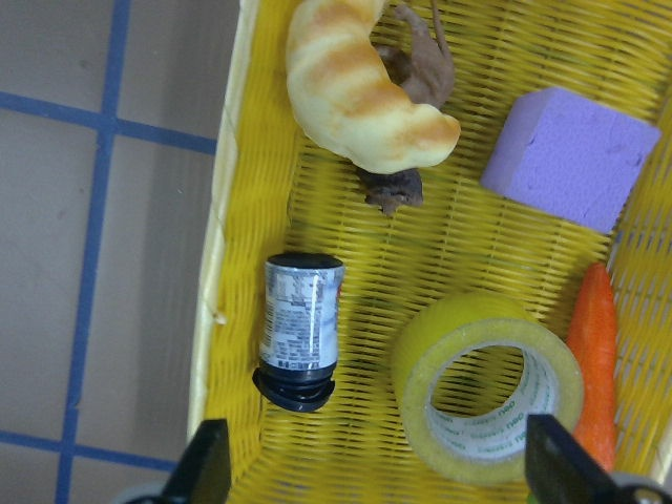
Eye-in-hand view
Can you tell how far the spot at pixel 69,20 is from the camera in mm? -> That's 289 millimeters.
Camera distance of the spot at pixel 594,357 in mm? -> I'd say 320 millimeters.
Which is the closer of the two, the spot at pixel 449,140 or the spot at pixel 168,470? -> The nearer one is the spot at pixel 449,140.
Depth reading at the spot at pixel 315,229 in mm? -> 321 millimeters or so.
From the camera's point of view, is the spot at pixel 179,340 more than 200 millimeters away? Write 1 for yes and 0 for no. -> 1
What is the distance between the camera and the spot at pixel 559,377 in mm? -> It's 299 millimeters away.
